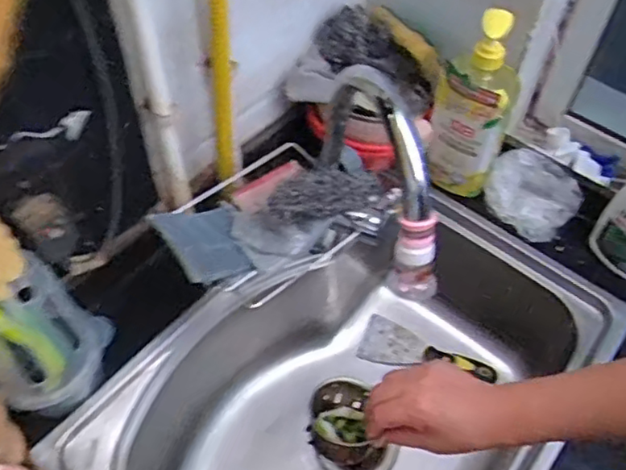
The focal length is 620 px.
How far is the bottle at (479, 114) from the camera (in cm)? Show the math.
Edges: (504, 9), (444, 192)
Real span ≈ 24.8 cm
Span in pixels = √((504 − 444)² + (192 − 9)²) = 193 px
Distance = focal length × real span ÷ span in pixels = 620 × 24.8 ÷ 193 = 79.7 cm
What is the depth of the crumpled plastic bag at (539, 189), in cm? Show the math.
Edges: (495, 160), (572, 219)
Real span ≈ 13.4 cm
Span in pixels = √((572 − 495)² + (219 − 160)²) = 97 px
Distance = focal length × real span ÷ span in pixels = 620 × 13.4 ÷ 97 = 85.6 cm
